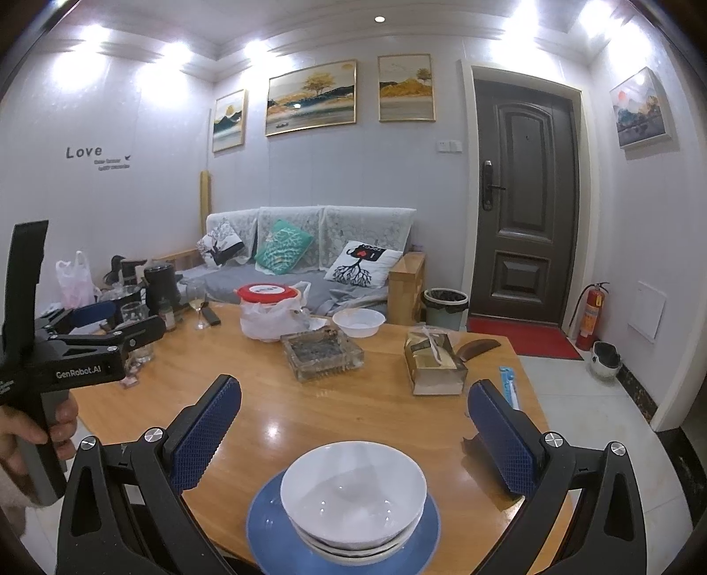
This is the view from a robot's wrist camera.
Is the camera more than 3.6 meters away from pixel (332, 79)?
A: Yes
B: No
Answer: B: No
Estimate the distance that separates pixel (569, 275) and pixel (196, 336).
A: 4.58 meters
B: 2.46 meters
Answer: B: 2.46 meters
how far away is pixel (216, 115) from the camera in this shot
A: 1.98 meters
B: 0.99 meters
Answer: A: 1.98 meters
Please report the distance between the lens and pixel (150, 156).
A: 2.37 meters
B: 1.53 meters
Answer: B: 1.53 meters
